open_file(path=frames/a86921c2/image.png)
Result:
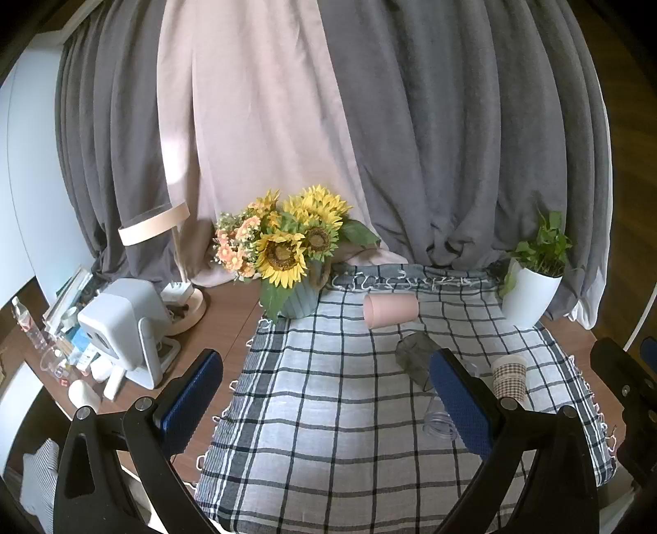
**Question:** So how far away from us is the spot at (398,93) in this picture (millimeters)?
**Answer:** The camera is 384mm from the spot at (398,93).

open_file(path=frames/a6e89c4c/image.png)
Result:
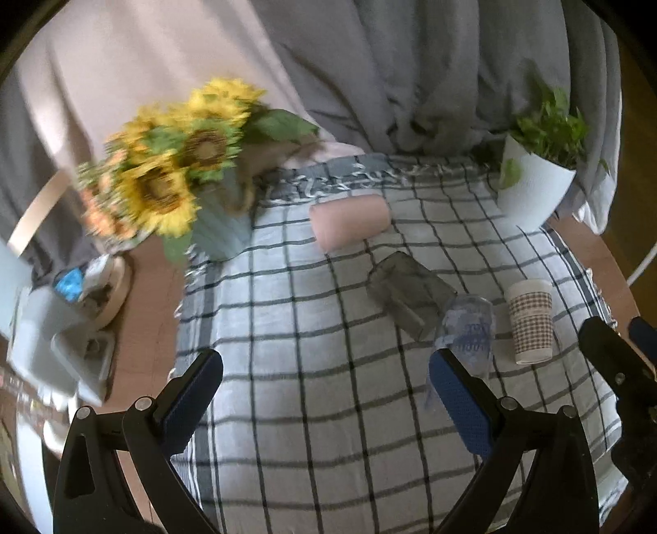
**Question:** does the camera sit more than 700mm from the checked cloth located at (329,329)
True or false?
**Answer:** False.

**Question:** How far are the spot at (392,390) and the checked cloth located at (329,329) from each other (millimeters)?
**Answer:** About 108mm.

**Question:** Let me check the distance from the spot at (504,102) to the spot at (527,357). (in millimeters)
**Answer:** About 468mm apart.

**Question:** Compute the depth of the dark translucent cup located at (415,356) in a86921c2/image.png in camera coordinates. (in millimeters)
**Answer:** About 387mm.

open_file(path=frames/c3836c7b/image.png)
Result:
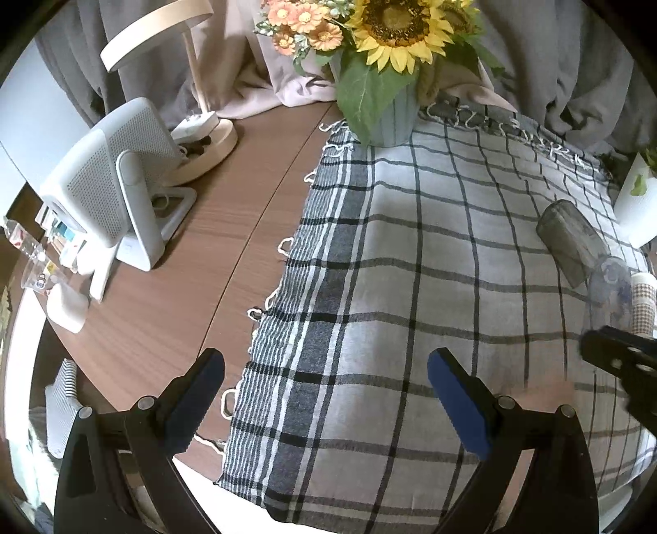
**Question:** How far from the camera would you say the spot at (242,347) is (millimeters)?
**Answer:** 216mm from the camera.

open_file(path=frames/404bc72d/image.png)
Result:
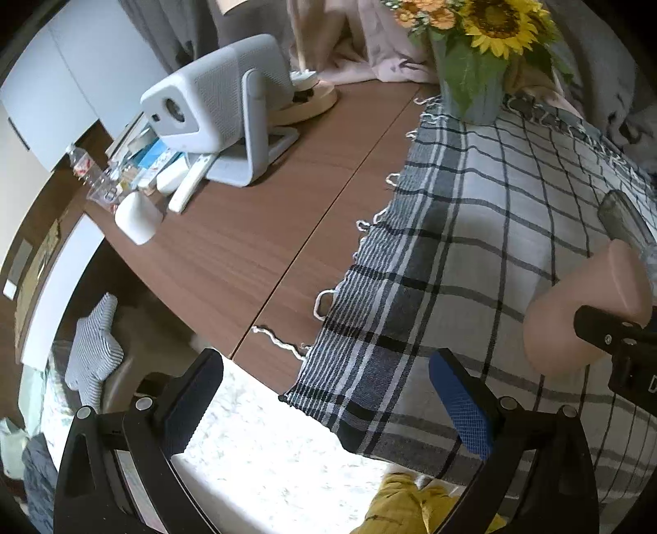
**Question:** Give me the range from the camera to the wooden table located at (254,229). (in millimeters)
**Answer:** I'd estimate 271mm.

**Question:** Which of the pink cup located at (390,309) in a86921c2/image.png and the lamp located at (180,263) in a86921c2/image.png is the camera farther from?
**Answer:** Looks like the lamp.

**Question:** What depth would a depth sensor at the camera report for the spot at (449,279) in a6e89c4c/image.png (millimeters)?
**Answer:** Looks like 325mm.

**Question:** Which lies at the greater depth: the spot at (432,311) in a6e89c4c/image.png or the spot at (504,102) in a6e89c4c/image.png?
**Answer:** the spot at (504,102) in a6e89c4c/image.png

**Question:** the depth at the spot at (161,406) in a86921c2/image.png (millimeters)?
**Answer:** About 65mm from the camera.

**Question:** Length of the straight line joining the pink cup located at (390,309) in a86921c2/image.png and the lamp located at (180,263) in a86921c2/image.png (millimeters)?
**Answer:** Around 579mm, point to point.

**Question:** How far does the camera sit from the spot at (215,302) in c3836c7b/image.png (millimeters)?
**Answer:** 241mm, roughly.

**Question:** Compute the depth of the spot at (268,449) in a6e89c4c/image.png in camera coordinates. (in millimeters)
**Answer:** The camera is 232mm from the spot at (268,449) in a6e89c4c/image.png.

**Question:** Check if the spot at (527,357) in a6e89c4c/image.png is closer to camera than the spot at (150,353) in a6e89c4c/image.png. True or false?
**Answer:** True.

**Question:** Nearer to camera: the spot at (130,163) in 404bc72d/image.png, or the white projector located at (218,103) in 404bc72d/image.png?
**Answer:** It's the white projector located at (218,103) in 404bc72d/image.png.

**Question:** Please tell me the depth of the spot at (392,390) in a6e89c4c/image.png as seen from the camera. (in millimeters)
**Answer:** Its depth is about 256mm.

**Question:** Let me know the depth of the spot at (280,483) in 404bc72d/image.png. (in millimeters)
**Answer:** Close to 751mm.

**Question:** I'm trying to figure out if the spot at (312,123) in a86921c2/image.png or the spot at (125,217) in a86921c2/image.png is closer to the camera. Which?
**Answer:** The closer one is the spot at (312,123) in a86921c2/image.png.

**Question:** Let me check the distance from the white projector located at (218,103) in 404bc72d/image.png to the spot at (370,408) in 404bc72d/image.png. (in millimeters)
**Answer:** Best guess: 314mm.

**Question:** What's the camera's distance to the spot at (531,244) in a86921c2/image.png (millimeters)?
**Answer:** Looks like 396mm.

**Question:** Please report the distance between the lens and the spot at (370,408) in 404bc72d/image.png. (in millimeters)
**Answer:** Looks like 162mm.

